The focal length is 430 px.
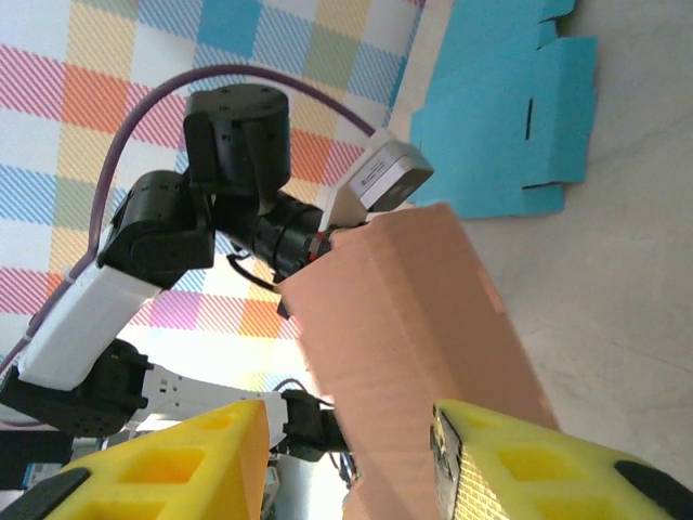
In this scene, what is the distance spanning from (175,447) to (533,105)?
424mm

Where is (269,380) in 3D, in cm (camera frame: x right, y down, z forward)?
(-16.4, 26.9, 96.0)

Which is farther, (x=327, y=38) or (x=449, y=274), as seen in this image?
(x=327, y=38)

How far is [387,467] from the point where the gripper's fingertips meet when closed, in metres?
0.11

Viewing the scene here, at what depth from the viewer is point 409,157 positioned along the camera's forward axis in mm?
259

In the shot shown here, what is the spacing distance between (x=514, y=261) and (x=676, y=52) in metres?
0.20

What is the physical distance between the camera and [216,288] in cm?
83.7

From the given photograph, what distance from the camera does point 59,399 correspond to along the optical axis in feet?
1.34

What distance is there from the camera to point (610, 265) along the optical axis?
0.33m

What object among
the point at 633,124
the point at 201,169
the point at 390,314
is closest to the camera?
the point at 390,314

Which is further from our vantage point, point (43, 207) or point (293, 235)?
point (43, 207)

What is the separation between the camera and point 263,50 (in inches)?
27.82

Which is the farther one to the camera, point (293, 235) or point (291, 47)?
point (291, 47)

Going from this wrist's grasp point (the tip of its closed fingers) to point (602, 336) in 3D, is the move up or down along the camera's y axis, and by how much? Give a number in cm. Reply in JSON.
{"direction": "down", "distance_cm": 2.3}

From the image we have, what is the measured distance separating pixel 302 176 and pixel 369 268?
25.49 inches

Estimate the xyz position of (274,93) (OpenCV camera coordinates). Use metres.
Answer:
(-0.046, -0.116, 0.294)

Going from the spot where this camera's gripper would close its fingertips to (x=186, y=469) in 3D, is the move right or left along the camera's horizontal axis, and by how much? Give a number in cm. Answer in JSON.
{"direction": "left", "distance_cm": 2.8}

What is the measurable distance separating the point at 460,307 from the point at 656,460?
21.1 centimetres

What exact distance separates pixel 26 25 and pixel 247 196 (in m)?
0.57

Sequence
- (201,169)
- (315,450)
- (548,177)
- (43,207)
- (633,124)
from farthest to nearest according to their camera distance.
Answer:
1. (43,207)
2. (315,450)
3. (548,177)
4. (633,124)
5. (201,169)

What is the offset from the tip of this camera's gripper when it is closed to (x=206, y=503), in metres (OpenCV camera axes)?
(-0.020, -0.002, -0.035)

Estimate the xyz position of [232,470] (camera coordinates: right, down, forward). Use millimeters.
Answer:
(-18, 34, 68)

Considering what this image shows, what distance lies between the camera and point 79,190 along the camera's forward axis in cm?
70.2

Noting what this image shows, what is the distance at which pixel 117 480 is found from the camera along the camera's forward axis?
61mm

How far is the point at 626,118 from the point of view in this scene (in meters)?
0.34

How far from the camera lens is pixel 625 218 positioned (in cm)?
32.6

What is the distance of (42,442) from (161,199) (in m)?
0.51
